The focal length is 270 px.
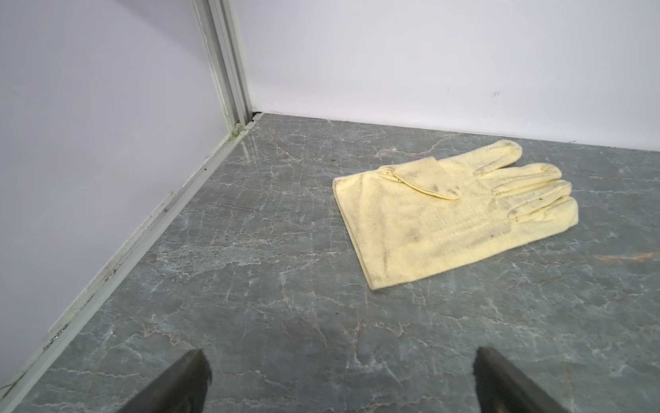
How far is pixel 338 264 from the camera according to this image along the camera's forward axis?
0.24 meters

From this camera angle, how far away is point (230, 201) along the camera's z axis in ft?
0.98

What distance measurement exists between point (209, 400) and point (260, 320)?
2.13 inches

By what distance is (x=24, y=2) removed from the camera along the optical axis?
0.21 metres

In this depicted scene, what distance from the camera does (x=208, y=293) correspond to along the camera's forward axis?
0.22 metres

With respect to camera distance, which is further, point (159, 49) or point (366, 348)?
point (159, 49)

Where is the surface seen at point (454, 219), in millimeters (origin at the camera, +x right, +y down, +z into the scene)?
(123, 12, 263)

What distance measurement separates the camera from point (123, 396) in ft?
0.56

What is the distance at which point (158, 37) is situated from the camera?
327 millimetres

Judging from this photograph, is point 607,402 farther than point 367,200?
No

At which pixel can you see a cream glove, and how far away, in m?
(453,213), 0.268 m

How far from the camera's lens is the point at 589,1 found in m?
0.31

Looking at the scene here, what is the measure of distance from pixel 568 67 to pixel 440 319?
14.44 inches

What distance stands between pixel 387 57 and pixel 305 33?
0.400ft

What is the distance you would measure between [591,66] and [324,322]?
442 millimetres

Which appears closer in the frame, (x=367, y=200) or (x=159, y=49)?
(x=367, y=200)

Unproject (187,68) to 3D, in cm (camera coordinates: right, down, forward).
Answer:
(-19.3, -17.5, 37.0)

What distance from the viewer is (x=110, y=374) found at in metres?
0.18
